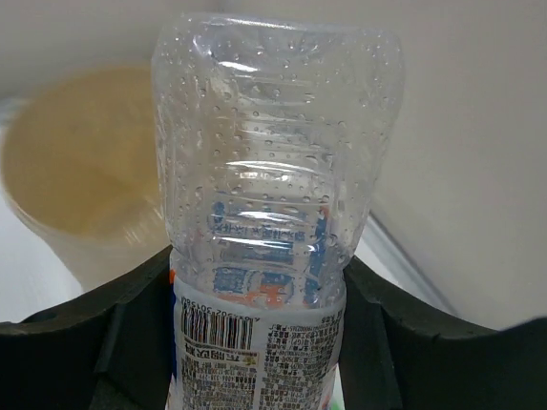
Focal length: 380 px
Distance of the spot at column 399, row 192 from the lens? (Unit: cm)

59.1 cm

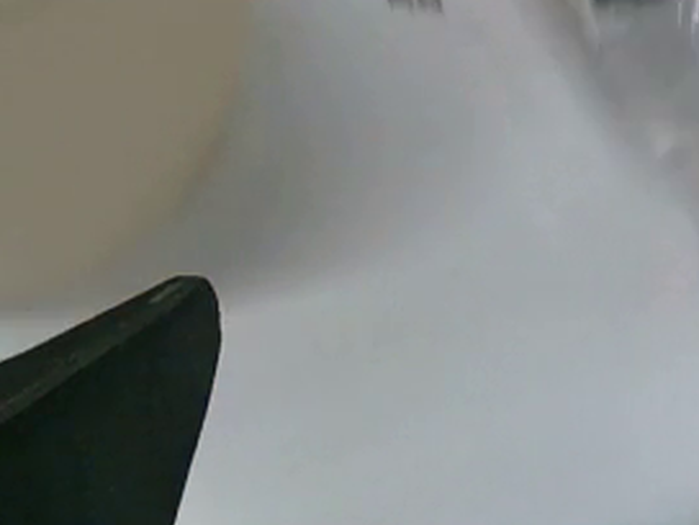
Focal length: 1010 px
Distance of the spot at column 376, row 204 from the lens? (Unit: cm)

45.3 cm

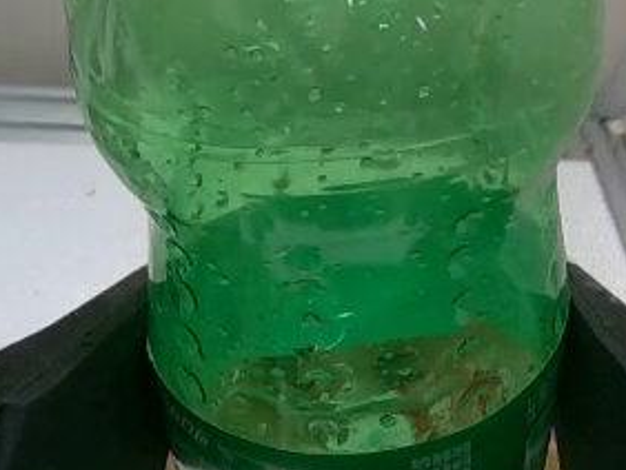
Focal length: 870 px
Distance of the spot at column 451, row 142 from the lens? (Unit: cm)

9.4 cm

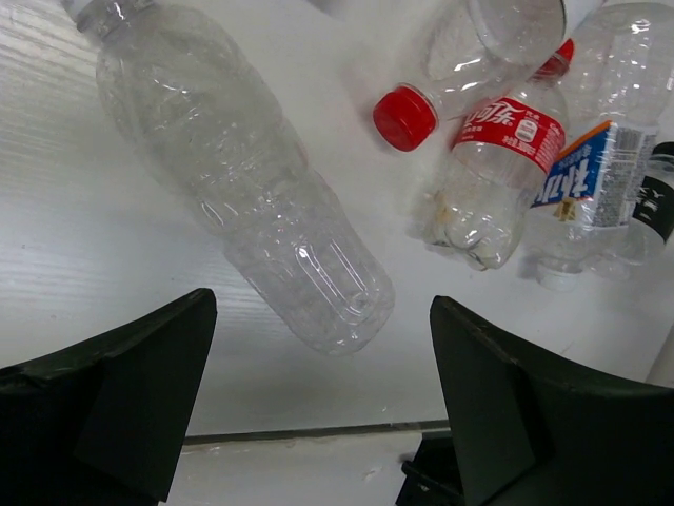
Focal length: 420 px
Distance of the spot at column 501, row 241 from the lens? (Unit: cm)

24.4 cm

